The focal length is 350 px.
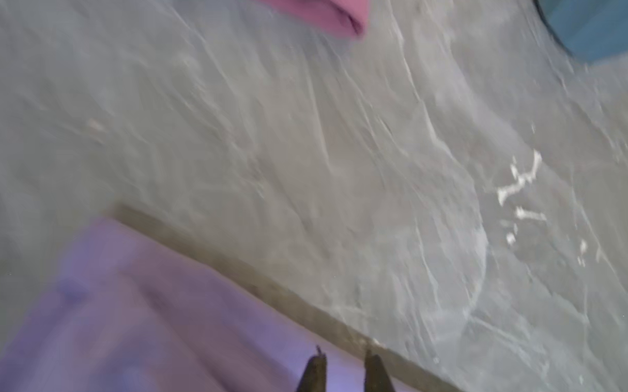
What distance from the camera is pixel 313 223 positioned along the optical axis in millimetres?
175

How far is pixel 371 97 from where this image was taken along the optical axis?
202 millimetres

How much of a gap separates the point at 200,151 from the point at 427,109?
140mm

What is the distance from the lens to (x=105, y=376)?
0.430ft

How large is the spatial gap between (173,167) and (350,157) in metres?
0.088

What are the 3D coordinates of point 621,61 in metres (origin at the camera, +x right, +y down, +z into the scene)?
(0.312, -0.128, 0.320)

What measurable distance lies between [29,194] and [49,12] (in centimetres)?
7.4

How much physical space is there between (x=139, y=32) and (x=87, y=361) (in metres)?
0.130

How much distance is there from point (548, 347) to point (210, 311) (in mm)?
206

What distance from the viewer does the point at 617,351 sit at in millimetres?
234

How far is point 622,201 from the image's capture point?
0.895 ft

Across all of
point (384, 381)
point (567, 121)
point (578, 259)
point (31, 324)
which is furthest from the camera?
point (567, 121)

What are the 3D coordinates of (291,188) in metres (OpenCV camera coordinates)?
(-0.010, -0.004, 0.175)

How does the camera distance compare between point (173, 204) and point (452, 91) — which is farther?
point (452, 91)

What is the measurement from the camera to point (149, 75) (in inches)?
6.36

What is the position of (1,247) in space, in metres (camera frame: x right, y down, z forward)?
(-0.111, 0.017, 0.134)

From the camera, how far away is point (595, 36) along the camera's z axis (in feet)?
0.841

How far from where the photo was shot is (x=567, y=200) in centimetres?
24.7

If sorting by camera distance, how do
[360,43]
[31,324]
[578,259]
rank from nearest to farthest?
[31,324]
[360,43]
[578,259]

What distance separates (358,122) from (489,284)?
0.122 metres

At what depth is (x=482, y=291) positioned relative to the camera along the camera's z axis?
20.3cm

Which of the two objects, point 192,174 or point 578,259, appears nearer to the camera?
point 192,174
